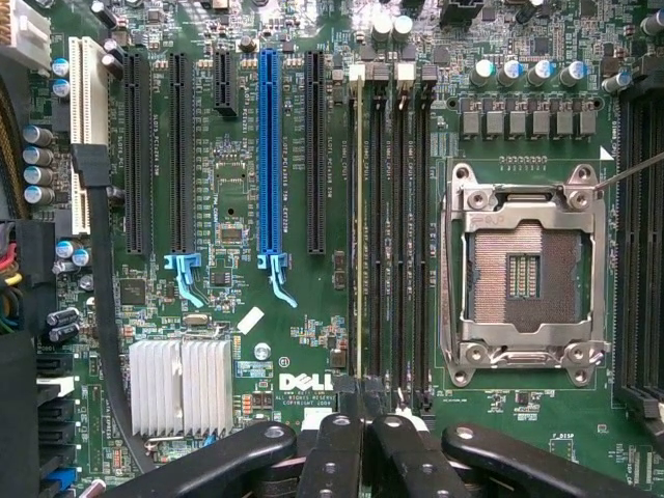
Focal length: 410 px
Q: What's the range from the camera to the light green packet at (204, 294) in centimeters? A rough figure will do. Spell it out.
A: light green packet not visible
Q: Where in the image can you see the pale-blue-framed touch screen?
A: no pale-blue-framed touch screen in view
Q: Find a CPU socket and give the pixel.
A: (527, 272)
